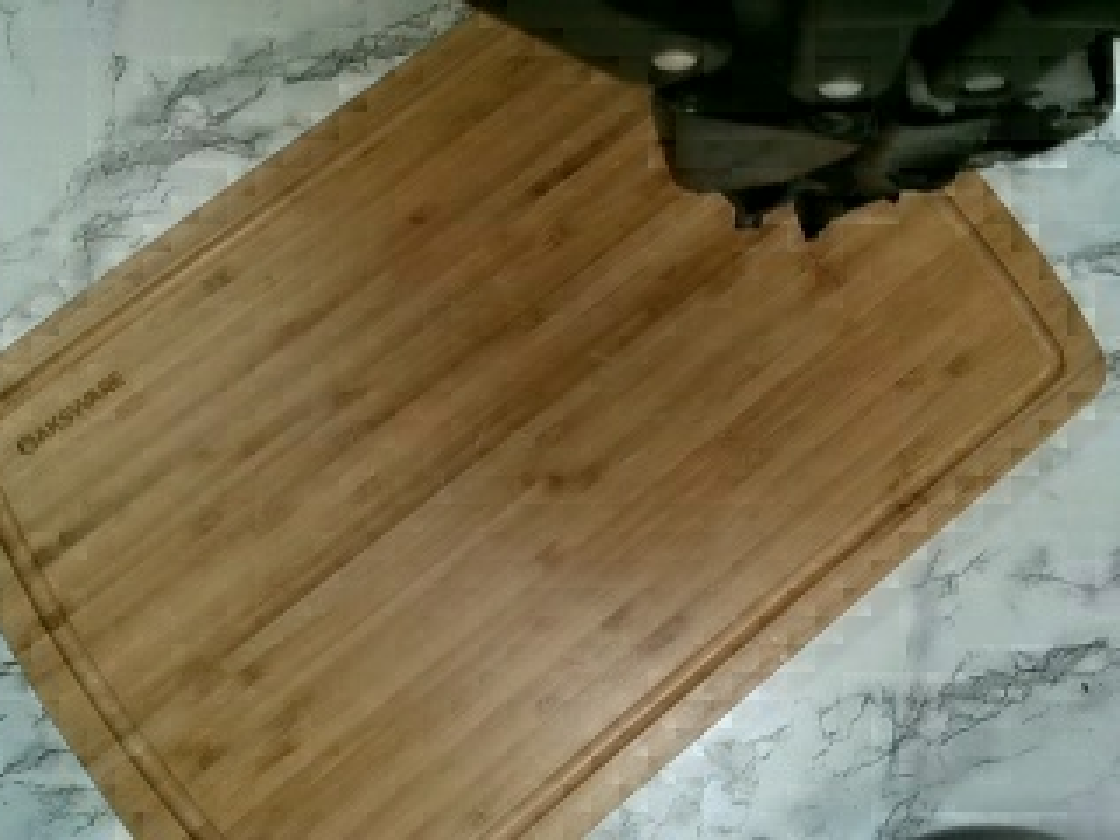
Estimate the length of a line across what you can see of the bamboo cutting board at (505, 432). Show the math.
Actual size ≈ 29.5 cm
Edges: (295, 142), (714, 720)
Size in pixels = √((714 - 295)² + (720 - 142)²) = 714 px
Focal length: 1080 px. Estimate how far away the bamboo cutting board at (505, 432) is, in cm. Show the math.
Depth = focal length × actual size / size in pixels = 1080 × 29.5 / 714 = 44.6 cm
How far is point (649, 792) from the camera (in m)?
0.412
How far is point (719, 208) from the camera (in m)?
0.452
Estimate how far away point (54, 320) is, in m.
0.451
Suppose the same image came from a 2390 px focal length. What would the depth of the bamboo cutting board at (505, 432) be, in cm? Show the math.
Depth = focal length × actual size / size in pixels = 2390 × 29.5 / 714 = 98.7 cm
